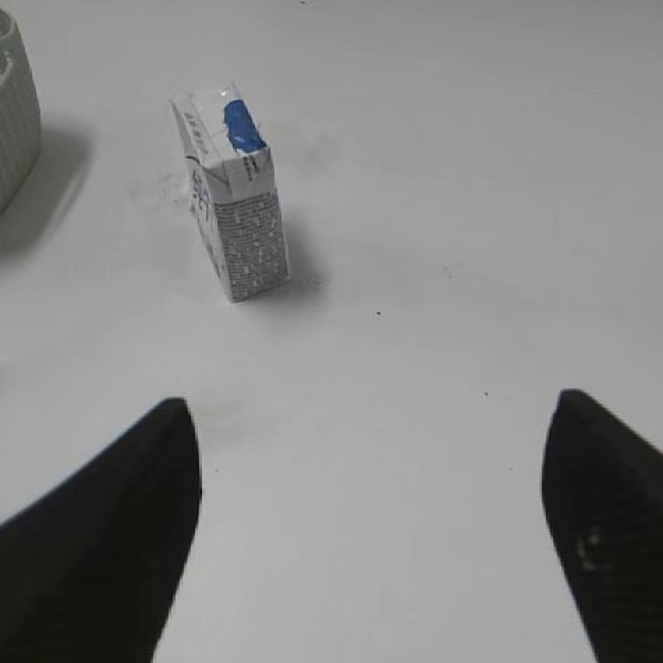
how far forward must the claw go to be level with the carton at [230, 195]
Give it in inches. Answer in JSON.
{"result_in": 9.2}
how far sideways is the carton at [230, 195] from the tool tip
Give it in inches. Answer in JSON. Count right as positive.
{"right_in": -2.7}
